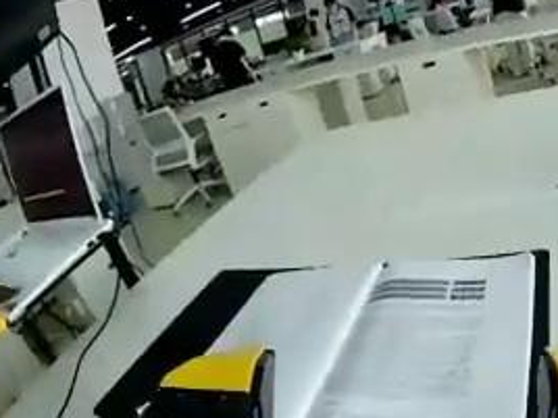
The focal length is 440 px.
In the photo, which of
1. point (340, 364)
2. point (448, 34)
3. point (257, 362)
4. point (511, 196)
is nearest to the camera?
point (257, 362)

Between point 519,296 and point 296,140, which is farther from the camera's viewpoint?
point 296,140

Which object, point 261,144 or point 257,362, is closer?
point 257,362

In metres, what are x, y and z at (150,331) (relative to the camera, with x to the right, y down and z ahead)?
(-0.196, 0.180, 0.616)

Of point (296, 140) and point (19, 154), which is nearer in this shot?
point (19, 154)

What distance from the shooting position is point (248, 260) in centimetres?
70.9

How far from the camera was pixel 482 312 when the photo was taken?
1.248 feet

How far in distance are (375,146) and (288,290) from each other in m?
0.559

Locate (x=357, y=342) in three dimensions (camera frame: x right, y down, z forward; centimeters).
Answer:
(7.2, 13.3, 41.8)

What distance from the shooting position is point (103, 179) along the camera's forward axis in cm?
408.0

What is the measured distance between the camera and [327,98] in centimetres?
336.1

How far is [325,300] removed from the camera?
0.514m

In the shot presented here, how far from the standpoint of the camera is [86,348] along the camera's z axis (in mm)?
639

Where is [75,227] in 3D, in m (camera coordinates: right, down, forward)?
(-0.366, 0.040, 0.726)

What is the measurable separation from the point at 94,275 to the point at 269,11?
14.568 ft

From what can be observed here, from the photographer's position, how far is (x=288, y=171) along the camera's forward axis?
1.085m

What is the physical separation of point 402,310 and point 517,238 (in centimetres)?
17.7

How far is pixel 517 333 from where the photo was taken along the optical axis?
0.336 metres

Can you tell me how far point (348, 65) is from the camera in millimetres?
2956

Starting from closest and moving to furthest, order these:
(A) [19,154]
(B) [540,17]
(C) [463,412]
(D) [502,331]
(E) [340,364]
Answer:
(C) [463,412] → (D) [502,331] → (E) [340,364] → (A) [19,154] → (B) [540,17]

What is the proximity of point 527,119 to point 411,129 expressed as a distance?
0.298 metres

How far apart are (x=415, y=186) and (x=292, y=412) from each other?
0.479 meters

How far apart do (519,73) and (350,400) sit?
4.481 meters
